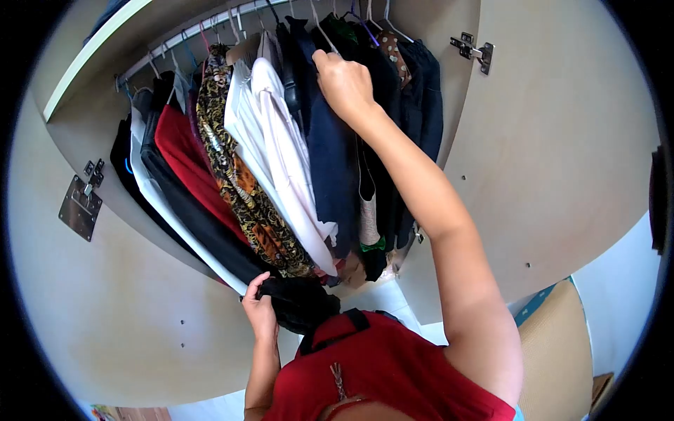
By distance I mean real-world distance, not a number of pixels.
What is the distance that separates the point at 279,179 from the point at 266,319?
0.919 ft

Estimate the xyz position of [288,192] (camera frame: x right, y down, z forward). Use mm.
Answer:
(-106, -14, 456)

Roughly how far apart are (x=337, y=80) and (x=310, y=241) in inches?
17.64

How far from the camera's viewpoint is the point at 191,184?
0.366m

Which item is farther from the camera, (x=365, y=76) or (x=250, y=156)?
(x=250, y=156)

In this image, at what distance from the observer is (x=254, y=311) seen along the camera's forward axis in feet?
1.164

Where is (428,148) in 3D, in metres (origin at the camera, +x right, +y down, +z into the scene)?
(0.232, -0.129, 0.509)

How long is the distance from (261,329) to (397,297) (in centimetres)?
126.9

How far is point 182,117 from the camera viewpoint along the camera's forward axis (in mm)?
359

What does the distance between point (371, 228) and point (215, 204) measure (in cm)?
42.0

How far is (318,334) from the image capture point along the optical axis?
407 mm

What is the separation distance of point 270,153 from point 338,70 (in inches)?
7.74

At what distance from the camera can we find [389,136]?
287 mm

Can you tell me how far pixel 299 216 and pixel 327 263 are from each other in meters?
0.266

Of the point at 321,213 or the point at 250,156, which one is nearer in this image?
the point at 250,156

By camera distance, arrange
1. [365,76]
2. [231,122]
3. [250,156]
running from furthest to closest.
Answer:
[250,156] → [231,122] → [365,76]

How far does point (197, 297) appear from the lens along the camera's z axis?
500mm

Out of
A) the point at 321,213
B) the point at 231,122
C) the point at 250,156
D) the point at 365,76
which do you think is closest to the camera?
the point at 365,76

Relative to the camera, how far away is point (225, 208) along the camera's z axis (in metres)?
0.438

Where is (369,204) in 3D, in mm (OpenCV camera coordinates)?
(78, 14, 528)

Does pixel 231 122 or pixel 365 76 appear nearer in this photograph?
pixel 365 76

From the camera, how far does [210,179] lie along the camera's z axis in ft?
1.310

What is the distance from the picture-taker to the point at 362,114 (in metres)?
0.285
